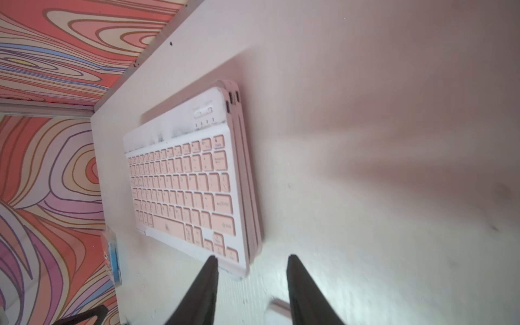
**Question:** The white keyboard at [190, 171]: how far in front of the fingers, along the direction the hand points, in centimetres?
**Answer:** 9.9 cm

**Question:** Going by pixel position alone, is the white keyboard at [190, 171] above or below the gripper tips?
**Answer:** above

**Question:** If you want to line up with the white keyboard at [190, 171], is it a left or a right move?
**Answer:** left

